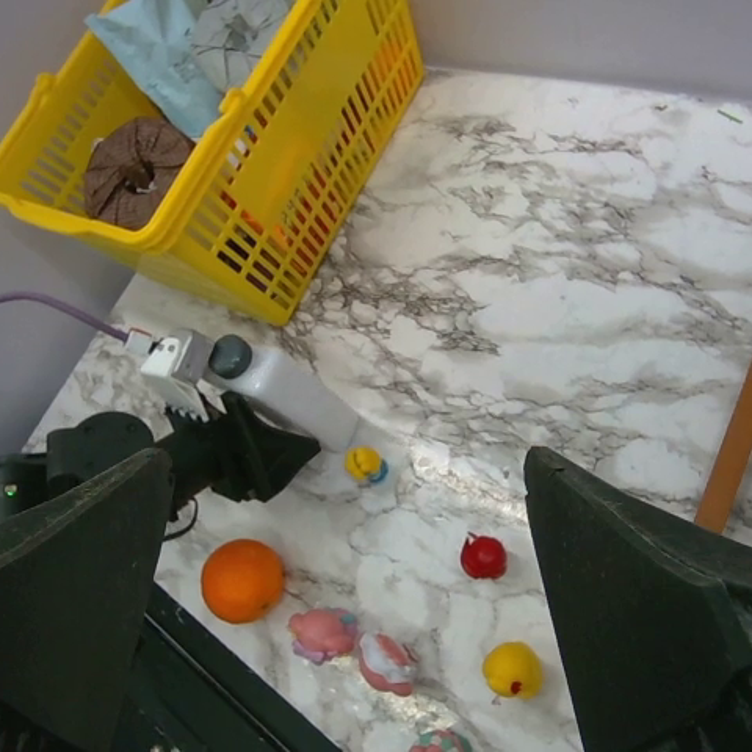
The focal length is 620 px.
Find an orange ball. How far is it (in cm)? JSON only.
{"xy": [243, 572], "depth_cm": 54.7}
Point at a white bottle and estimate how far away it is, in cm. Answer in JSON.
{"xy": [281, 387], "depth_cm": 52.2}
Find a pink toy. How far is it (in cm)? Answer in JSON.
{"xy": [326, 633], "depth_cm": 51.2}
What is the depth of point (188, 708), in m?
0.593
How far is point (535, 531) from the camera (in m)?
0.139
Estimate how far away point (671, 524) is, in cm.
9.4
